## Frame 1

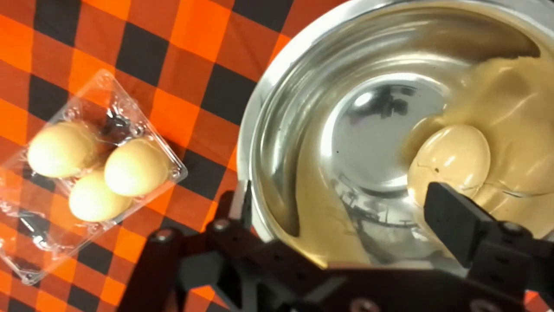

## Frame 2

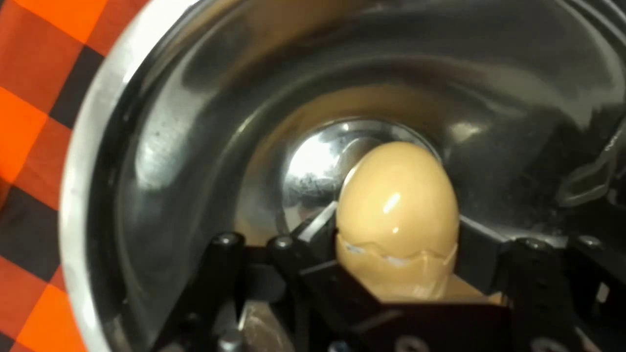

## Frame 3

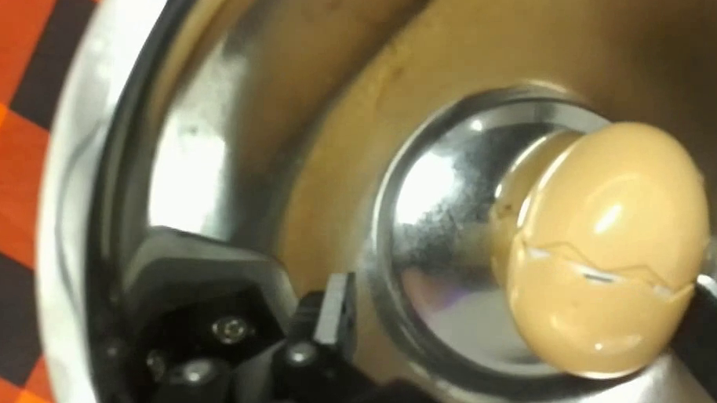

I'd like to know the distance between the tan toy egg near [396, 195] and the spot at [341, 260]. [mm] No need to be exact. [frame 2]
Around 33 mm.
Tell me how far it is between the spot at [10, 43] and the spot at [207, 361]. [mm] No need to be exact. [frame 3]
I get 124 mm.
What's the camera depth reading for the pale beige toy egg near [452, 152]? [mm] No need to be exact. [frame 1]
223 mm or so.
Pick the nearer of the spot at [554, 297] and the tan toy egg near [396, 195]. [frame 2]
It's the spot at [554, 297].
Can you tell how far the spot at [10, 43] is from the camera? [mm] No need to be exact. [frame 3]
About 178 mm.
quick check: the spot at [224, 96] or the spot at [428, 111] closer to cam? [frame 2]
the spot at [224, 96]
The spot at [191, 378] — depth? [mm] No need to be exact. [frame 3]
Looks like 106 mm.
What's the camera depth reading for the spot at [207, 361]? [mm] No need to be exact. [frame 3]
Somewhere near 112 mm.
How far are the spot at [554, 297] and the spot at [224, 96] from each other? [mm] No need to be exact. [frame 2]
About 128 mm, straight-line.
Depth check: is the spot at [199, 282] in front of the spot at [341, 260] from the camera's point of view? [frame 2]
Yes.
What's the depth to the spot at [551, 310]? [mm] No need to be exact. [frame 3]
Its depth is about 132 mm.
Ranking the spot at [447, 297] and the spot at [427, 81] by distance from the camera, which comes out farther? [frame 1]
The spot at [427, 81] sits farther back.
